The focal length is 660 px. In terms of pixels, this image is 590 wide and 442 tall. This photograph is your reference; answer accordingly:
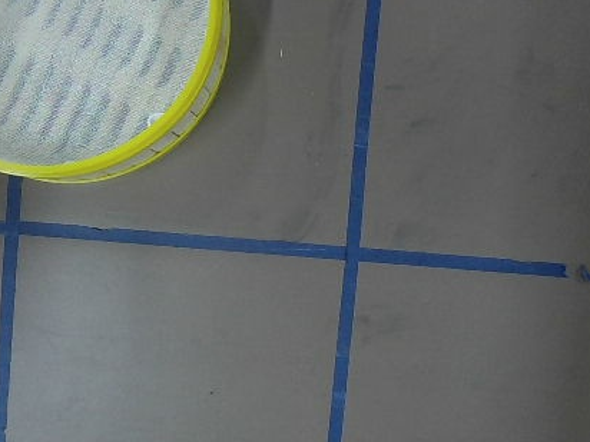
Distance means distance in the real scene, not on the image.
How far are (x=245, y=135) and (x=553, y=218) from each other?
0.744 feet

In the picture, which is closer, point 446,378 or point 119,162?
point 119,162

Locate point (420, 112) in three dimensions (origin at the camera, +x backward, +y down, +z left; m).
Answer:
(-0.472, -0.077, -0.088)

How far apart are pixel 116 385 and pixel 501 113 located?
1.107ft

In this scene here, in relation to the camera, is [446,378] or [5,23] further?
[446,378]

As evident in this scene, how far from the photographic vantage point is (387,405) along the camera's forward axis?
478 millimetres

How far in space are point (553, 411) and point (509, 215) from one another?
0.15 metres

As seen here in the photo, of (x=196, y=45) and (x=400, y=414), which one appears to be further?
(x=400, y=414)

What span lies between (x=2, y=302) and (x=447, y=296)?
32.0 centimetres

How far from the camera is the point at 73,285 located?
0.47 metres

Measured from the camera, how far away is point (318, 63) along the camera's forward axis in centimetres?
46.9

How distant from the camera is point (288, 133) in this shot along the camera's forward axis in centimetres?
47.0

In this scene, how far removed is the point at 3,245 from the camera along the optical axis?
467 millimetres

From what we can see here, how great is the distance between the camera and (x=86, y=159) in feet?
1.42

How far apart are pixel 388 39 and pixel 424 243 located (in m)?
0.15

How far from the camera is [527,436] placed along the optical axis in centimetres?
48.2

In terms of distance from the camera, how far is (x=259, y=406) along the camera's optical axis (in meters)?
0.48

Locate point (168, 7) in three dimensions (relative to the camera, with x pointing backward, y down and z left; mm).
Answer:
(-420, -135, 80)

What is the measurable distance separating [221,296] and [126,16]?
0.653ft

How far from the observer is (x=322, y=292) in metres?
0.47

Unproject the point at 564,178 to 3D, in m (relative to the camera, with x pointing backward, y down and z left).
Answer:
(-0.477, -0.030, -0.191)
